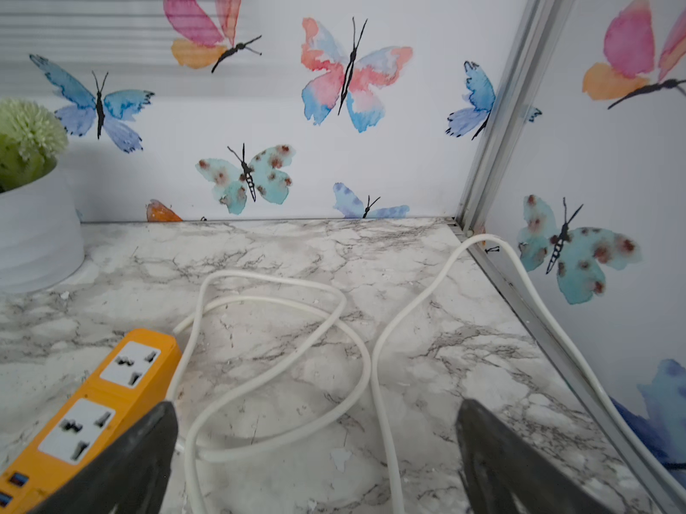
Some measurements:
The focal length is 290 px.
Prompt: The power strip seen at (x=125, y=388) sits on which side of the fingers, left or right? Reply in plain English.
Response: With the gripper as reference, the power strip seen at (x=125, y=388) sits to the left.

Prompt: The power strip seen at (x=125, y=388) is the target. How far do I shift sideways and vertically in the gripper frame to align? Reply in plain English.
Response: Aligning the claw with the power strip seen at (x=125, y=388) in the gripper's frame takes 5.5 inches left and 3.7 inches down.

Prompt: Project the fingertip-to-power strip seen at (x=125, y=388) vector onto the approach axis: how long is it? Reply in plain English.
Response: The approach-axis offset between the TCP and the power strip seen at (x=125, y=388) is 3.5 inches.

